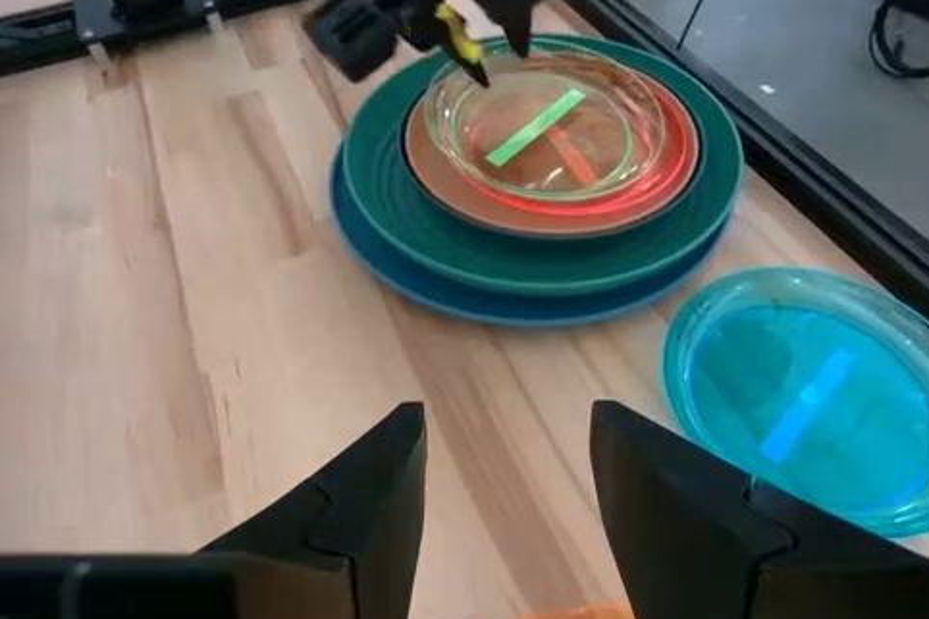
approach-axis distance from the fingertips to the blue plate at 829,392 (centimeters): 19.7
remaining stroke from the gripper tips to the orange plate at 606,215 (centimeters): 25.8
the orange plate at 606,215 lateral position vs fingertips (centimeters): right by 7.4
lateral move to align with the blue plate at 829,392 (centimeters): right by 18.5
the teal plate at 490,261 fingertip range (centimeters): 25.0
